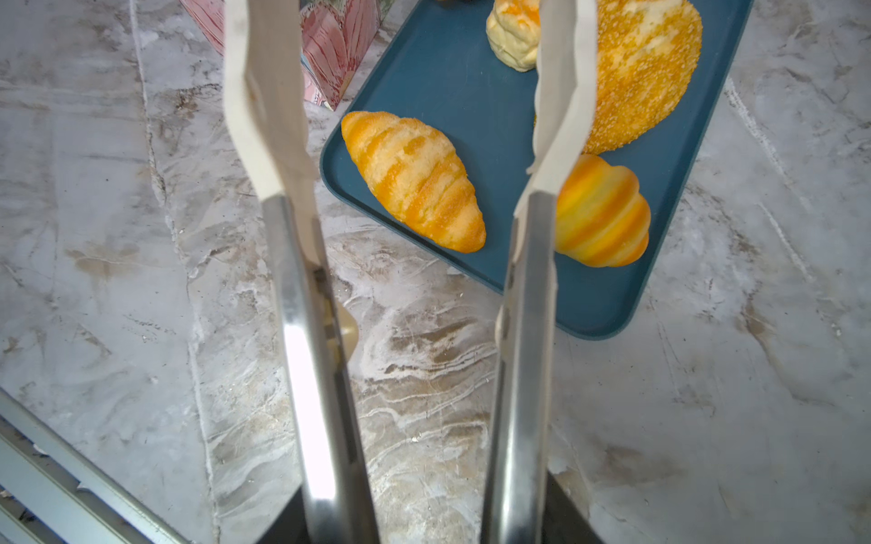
To grasp the dark-blue tray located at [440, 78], the jaws have to slide right.
Judging by the wrist camera, the tool tip reaches alignment with the dark-blue tray by moving up.
The dark-blue tray lies ahead of the gripper tips, along the gripper axis, by 255 millimetres.
